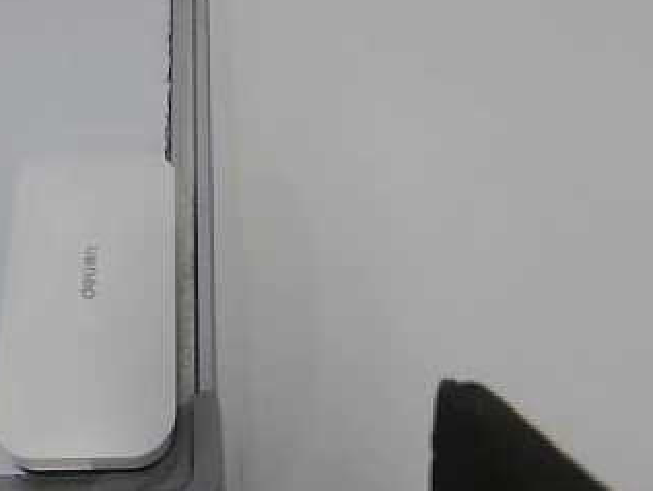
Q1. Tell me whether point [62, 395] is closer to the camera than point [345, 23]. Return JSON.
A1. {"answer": true}

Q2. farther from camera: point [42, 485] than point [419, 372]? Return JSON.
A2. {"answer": false}

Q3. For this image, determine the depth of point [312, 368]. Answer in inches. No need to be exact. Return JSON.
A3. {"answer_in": 15}

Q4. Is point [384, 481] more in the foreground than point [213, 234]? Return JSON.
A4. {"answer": true}

